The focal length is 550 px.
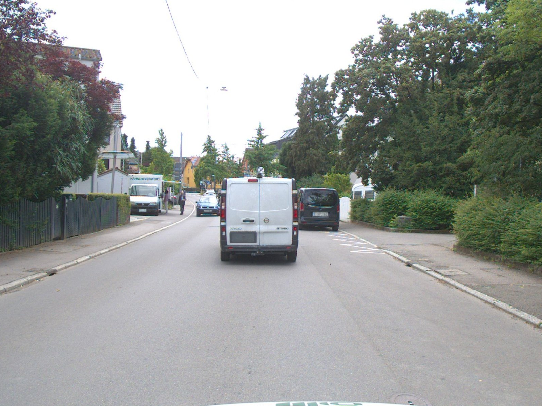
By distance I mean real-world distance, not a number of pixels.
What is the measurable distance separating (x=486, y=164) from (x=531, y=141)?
1341mm

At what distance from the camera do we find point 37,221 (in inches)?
614

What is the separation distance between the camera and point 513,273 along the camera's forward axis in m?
11.2

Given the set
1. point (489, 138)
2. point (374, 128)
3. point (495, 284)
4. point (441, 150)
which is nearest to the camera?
point (495, 284)

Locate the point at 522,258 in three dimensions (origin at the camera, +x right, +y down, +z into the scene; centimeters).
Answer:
(560, 117, 1199)

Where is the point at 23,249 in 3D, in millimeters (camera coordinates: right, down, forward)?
(-6443, 1157, 14487)

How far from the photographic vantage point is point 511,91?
1566 centimetres

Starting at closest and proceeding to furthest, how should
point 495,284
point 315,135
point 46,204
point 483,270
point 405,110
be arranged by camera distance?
point 495,284 → point 483,270 → point 46,204 → point 405,110 → point 315,135

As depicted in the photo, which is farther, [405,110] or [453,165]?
[405,110]

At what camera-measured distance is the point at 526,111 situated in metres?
14.7

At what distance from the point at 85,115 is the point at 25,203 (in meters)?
3.43

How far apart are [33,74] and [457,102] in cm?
1934

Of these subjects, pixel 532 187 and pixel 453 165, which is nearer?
pixel 532 187

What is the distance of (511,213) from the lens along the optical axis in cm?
1285

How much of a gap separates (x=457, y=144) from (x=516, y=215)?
13506 mm

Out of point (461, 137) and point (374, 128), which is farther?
point (374, 128)

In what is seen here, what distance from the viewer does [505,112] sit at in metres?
14.9

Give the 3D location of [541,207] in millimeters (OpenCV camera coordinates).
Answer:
(6267, 100, 12436)

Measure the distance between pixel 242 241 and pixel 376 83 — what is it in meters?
18.6

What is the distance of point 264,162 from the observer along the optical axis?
55.8 metres

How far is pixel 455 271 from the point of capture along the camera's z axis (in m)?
11.6

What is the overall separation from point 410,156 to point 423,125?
232 cm

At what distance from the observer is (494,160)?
14.6 meters
